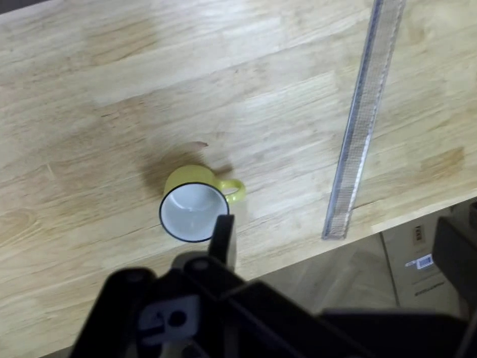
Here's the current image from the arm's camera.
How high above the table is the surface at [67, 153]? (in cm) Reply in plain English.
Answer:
It's 0.0 cm up.
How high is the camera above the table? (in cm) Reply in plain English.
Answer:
It's 55.1 cm up.
